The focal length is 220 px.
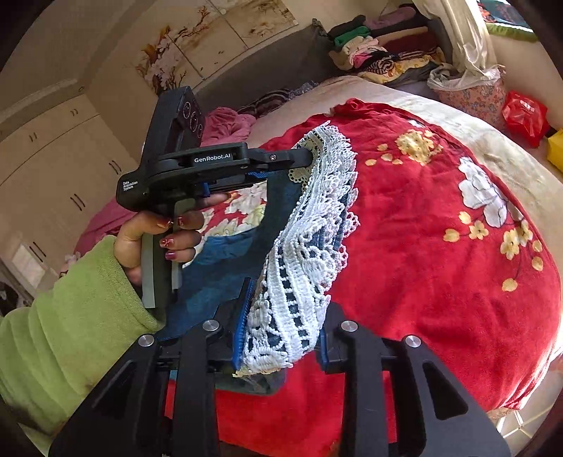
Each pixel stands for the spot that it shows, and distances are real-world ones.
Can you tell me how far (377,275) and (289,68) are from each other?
6.909 feet

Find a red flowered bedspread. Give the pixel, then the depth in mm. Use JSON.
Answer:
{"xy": [422, 264], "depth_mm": 152}

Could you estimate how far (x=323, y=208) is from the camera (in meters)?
0.10

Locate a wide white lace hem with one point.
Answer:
(306,246)

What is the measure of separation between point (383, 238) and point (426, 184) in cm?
9.5

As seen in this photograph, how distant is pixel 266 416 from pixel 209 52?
2.68m

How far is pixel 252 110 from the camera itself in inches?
67.17

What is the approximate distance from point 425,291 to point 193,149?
0.668ft

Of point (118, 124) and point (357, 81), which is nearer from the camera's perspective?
point (357, 81)

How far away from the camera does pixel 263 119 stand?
1442mm

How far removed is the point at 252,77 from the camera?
1692mm

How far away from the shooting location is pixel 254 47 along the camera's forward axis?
63.30 inches

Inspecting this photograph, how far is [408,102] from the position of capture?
43.3cm

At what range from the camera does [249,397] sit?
16.1 centimetres

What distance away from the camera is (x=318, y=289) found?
84 millimetres

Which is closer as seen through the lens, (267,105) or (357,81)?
(357,81)

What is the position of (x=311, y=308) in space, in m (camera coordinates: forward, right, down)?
(0.078, 0.012, 0.029)

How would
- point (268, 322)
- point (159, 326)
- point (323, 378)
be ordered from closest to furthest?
point (268, 322), point (323, 378), point (159, 326)

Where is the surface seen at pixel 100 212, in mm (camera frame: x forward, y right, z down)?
(724, -810, -84)

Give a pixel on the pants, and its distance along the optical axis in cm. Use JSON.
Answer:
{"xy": [225, 266], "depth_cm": 27.9}
